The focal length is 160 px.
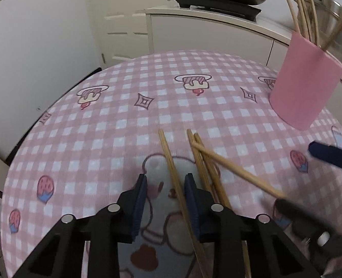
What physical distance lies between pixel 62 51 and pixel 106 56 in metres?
0.443

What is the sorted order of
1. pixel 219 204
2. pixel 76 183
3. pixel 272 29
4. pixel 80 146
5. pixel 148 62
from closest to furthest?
1. pixel 219 204
2. pixel 76 183
3. pixel 80 146
4. pixel 148 62
5. pixel 272 29

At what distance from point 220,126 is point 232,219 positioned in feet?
0.360

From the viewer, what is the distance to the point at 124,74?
0.229 meters

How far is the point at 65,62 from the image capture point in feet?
3.462

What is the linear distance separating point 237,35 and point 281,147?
341 mm

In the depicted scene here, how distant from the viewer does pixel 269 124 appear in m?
0.163

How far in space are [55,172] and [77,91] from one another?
0.141 m

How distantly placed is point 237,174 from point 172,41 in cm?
46.3

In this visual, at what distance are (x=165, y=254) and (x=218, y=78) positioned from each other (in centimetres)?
22.6

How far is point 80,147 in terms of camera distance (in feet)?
0.481

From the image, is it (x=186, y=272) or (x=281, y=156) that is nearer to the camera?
(x=186, y=272)

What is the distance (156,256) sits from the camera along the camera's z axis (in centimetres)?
9.0

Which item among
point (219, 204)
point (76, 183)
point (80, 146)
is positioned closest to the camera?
point (219, 204)

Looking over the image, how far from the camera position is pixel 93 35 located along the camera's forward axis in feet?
3.723

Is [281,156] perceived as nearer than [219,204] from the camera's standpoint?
No

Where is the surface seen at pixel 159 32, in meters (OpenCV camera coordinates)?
(-0.036, -0.346, 0.428)

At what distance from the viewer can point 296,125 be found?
0.156 metres

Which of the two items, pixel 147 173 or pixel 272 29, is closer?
pixel 147 173

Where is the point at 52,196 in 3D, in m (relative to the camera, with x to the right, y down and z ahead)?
(-0.114, 0.055, 0.113)

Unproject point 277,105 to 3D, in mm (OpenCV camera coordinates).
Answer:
(141, -44, 171)

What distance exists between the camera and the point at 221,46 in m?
0.375

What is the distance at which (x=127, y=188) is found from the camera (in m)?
0.123
